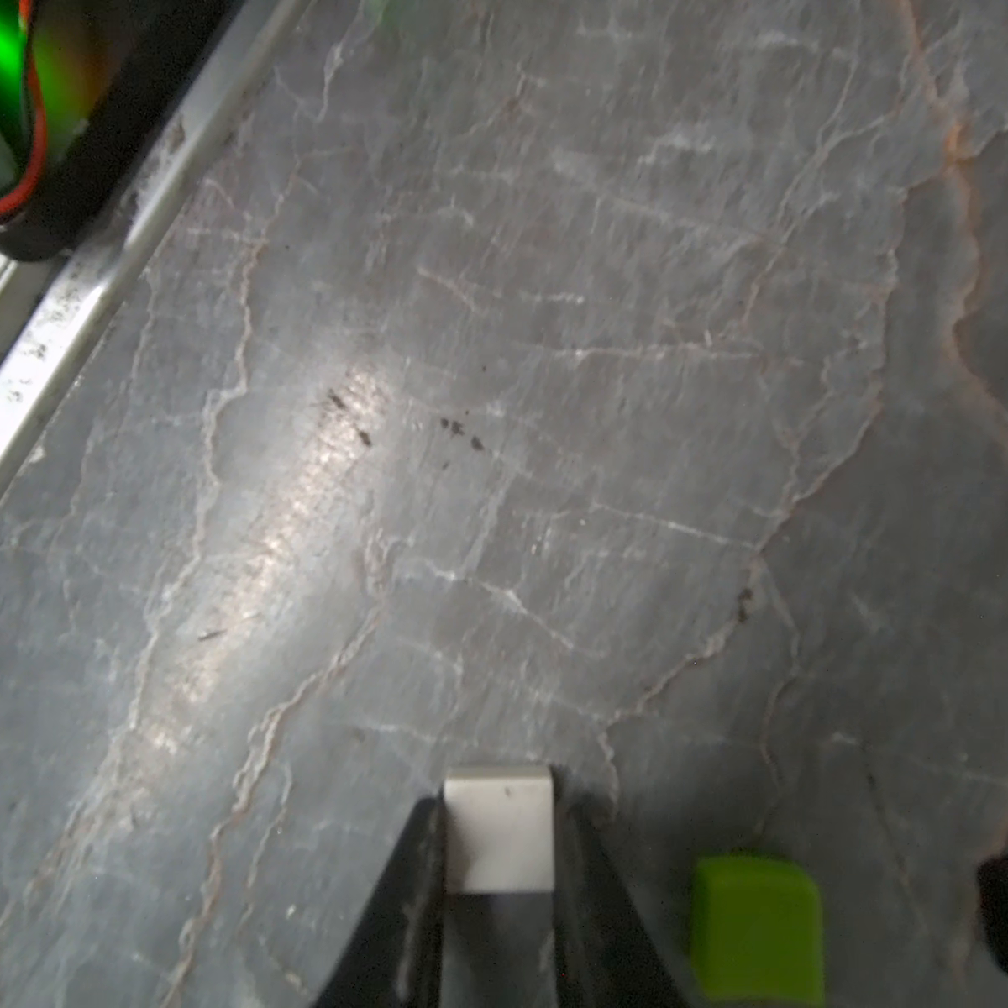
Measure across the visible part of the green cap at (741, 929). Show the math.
True size ≈ 2.0 cm
Opposite edges: (690, 929), (822, 929)
Size in the image = 822 − 690 = 132 px
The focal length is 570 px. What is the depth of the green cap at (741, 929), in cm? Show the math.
Distance from the camera = focal length × true size / size in the image = 570 × 2.0 / 132 = 8.6 cm
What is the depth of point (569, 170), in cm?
10.5
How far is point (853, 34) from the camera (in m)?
0.11
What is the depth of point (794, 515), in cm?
10.0
